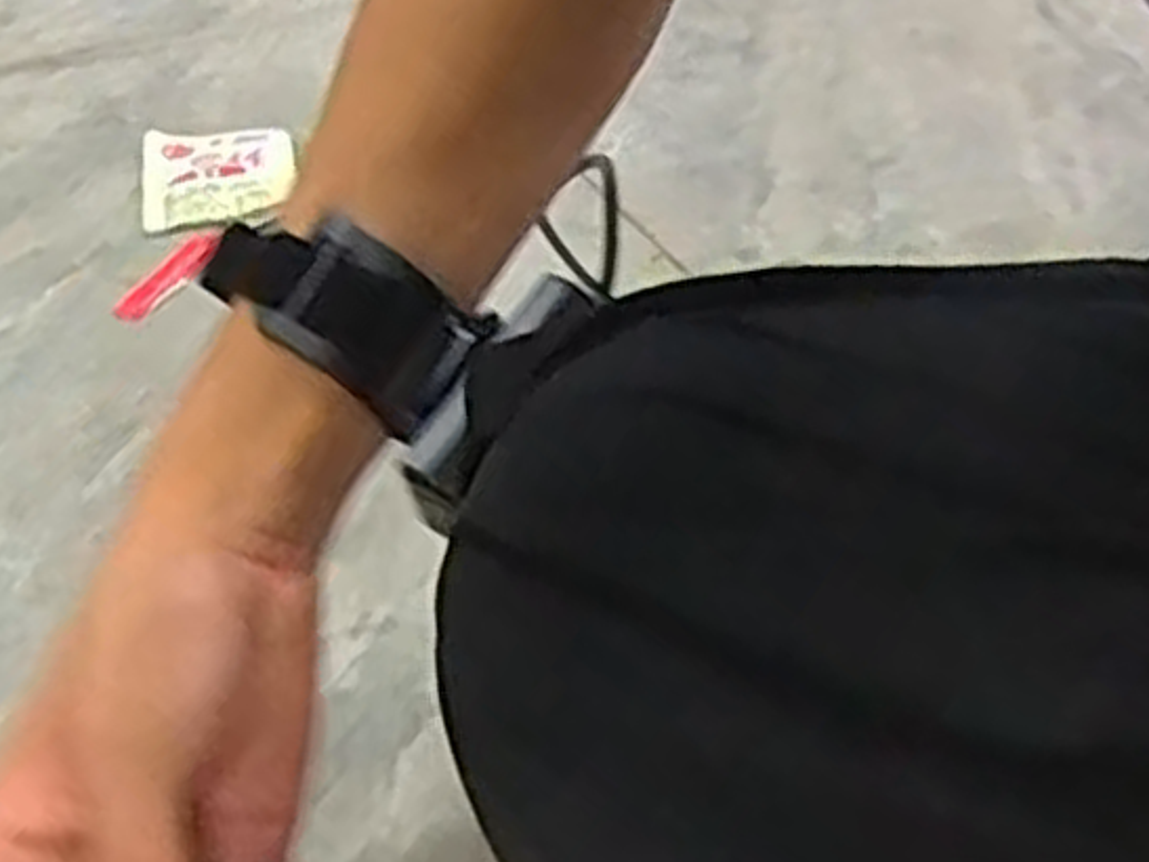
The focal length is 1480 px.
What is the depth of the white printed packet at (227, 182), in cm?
86.9
